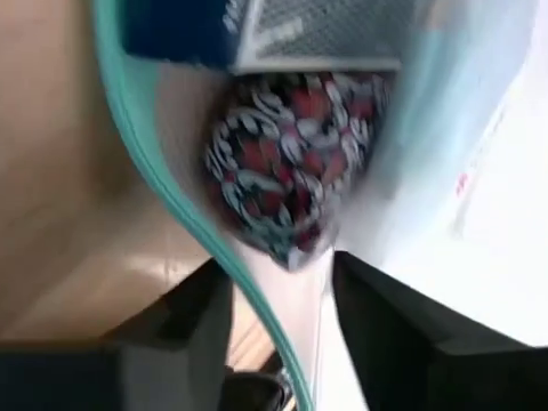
Find how much deeper point x=442, y=131 is than the blue box located at x=191, y=27 in this image. No need to be exact.

5 centimetres

How far back from the lens is point x=21, y=196? No need to be exact.

6 centimetres

What's the as-the-crow-flies distance from point x=442, y=131 to the blue box located at x=191, y=27? No need to be exact.

8 centimetres

Which object lies further away from the lens, point x=340, y=131 or point x=432, y=163?

point x=432, y=163

Depth estimate for point x=339, y=147, please. No need to be exact.

9 centimetres

depth from camera for point x=263, y=250
No need to be exact.

10 centimetres

Is the gap between the camera and point x=209, y=285 smaller than 11 centimetres? Answer yes or no.

yes

how far between point x=339, y=147 and point x=21, y=196
No need to be exact.

7 centimetres

